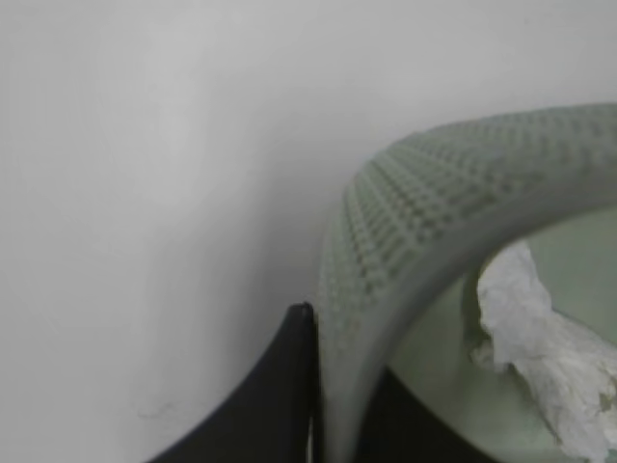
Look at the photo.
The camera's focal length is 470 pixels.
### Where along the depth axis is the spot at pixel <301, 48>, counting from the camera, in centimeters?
It's 20.3 cm away.

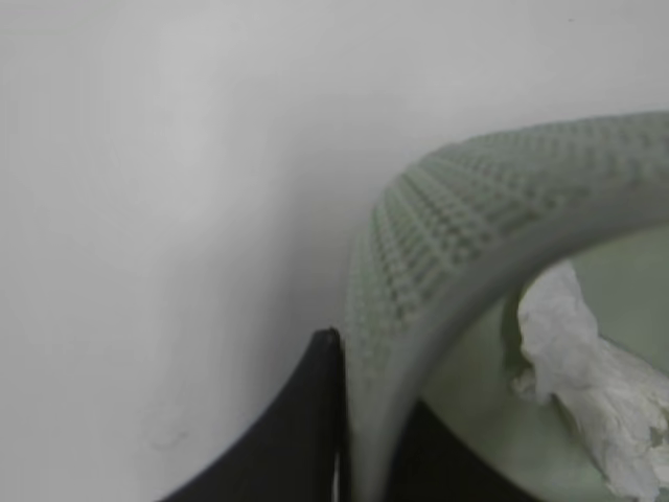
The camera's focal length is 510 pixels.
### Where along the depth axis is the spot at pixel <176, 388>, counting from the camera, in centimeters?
It's 22.7 cm away.

